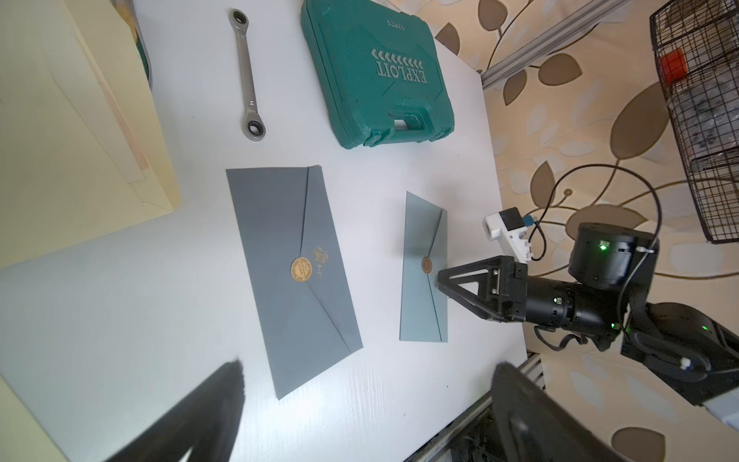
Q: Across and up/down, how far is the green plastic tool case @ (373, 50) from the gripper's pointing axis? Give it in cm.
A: The in-plane displacement from the gripper axis to the green plastic tool case @ (373, 50) amounts to 0.7 cm to the right and 13.4 cm up.
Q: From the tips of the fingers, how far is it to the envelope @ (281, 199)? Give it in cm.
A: Around 23.2 cm to the envelope @ (281, 199).
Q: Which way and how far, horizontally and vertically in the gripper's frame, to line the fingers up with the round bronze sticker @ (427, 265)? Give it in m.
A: To line the gripper up with the round bronze sticker @ (427, 265) in its own frame, it should move 0.098 m to the right and 0.155 m down.
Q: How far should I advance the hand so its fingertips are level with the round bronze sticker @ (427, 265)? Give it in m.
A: Around 0.297 m forward.
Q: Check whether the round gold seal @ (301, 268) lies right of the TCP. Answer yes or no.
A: No.
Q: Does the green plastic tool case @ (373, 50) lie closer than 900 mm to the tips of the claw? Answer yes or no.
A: Yes.
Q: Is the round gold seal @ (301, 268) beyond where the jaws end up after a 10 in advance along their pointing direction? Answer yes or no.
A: No.
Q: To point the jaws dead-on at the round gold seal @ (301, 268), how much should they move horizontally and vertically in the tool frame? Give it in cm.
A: To line the gripper up with the round gold seal @ (301, 268) in its own frame, it should move 7.6 cm to the left and 7.9 cm down.
